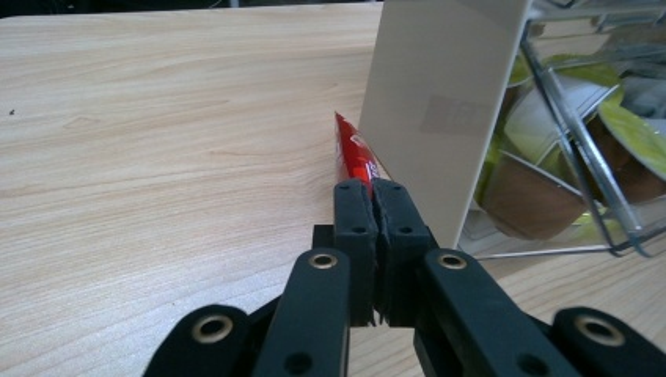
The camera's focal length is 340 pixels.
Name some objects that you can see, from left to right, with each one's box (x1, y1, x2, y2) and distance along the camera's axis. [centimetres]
red packet: [336, 113, 380, 196], 15.2 cm
brown pudding cup: [479, 152, 586, 240], 15.9 cm
brown pudding cup: [586, 116, 666, 204], 14.3 cm

